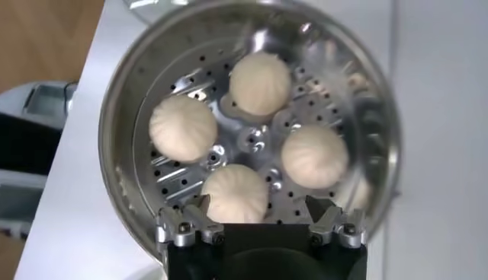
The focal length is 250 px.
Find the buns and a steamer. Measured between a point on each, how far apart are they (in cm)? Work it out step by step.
Buns: at (259, 83), depth ≈ 27.6 cm
Steamer: at (114, 106), depth ≈ 24.3 cm
Gap across the image ≈ 14.6 cm
Depth gap = 27.6 - 24.3 = 3.3 cm
Total distance = √(gap across the image² + depth gap²) = √(14.6² + 3.3²) = 15.0 cm
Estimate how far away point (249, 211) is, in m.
0.251
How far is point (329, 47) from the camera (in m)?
0.288
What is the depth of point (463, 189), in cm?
47.8
